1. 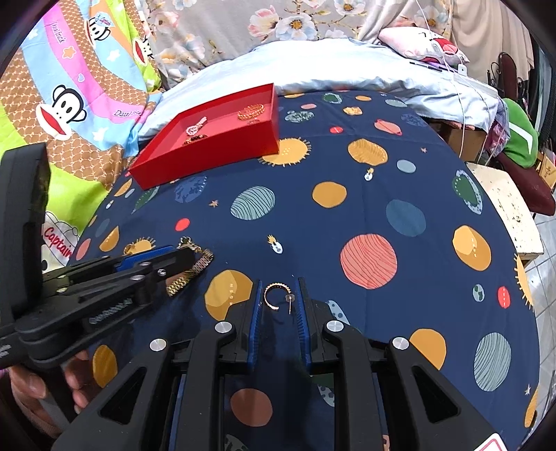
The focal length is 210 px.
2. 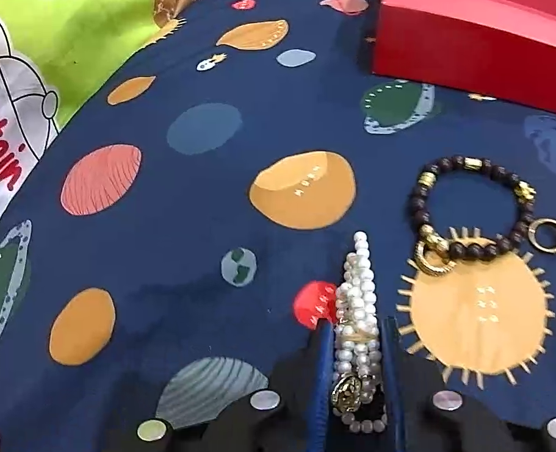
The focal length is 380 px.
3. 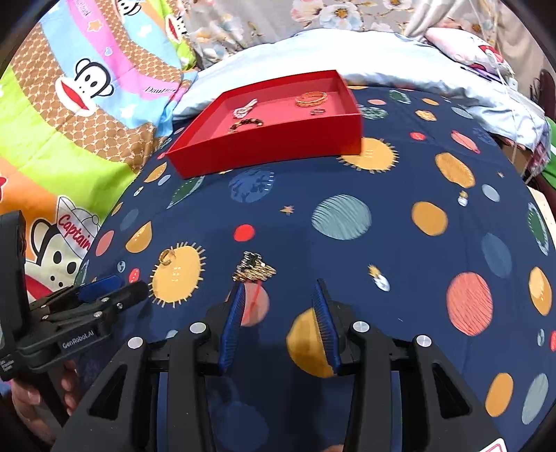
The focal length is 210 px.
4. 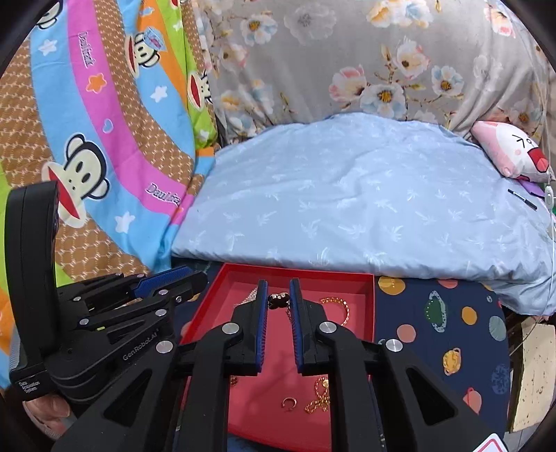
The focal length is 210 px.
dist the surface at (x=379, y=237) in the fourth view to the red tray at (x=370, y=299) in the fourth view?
Somewhere around 12.6 centimetres.

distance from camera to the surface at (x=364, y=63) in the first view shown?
Approximately 49.1 centimetres.

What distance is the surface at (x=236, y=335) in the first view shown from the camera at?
Close to 7.6 centimetres.

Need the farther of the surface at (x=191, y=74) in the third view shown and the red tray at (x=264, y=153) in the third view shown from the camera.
Probably the surface at (x=191, y=74) in the third view shown.

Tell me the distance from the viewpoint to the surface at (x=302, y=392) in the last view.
21.5 centimetres.

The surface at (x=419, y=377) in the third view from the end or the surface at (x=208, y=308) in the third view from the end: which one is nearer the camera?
Pretty sure it's the surface at (x=419, y=377) in the third view from the end.

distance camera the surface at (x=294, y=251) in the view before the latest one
Its depth is about 17.2 centimetres.

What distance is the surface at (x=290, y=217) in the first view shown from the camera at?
I'd say 20.3 centimetres.

